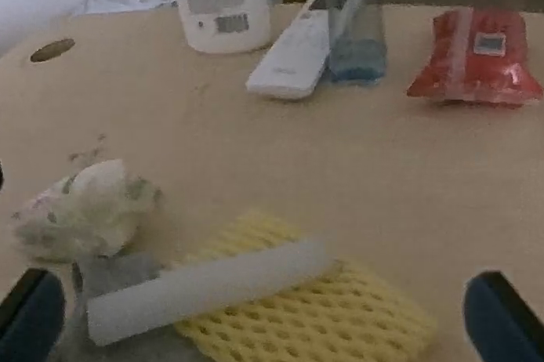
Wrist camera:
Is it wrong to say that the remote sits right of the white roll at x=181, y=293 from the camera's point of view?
no
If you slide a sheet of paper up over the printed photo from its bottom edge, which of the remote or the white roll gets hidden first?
the white roll
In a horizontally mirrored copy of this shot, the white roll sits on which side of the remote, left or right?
right
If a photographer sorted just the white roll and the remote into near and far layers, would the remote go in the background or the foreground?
the background
